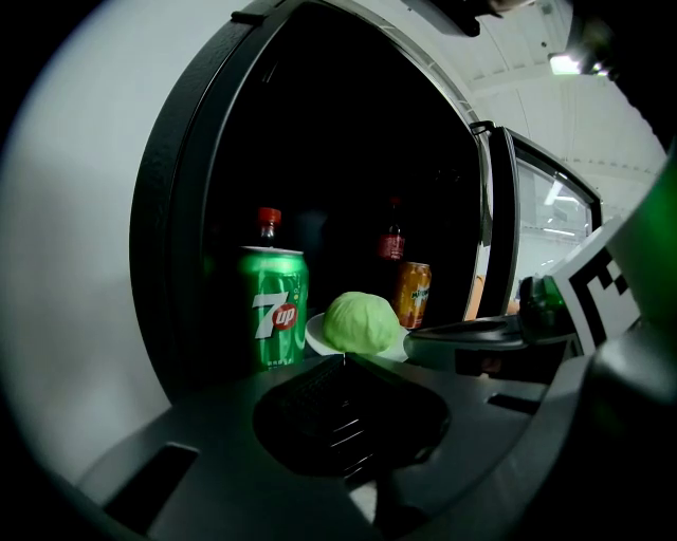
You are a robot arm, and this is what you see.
[INFO] pixel (x=298, y=259) range from camera: 0.118 m
[INFO] the green can depth estimate: 0.103 m
[INFO] Distance (pixel (x=333, y=310), pixel (x=409, y=290)): 0.140 m
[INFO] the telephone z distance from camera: not in the image
